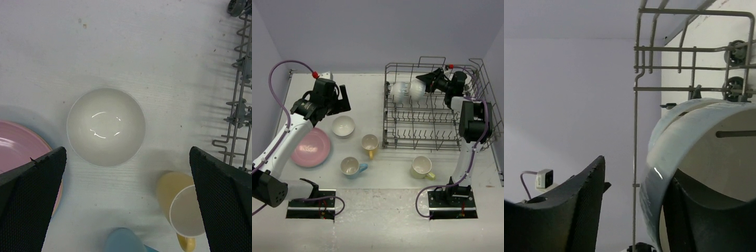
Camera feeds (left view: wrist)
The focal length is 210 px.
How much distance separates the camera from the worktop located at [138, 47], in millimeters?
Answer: 358 mm
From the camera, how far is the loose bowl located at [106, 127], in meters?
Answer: 0.360 m
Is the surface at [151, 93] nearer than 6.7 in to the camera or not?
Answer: no
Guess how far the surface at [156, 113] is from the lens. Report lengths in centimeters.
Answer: 37.2 cm
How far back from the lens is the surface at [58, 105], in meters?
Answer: 0.346 m
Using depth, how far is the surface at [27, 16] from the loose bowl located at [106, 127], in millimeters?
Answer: 216 mm
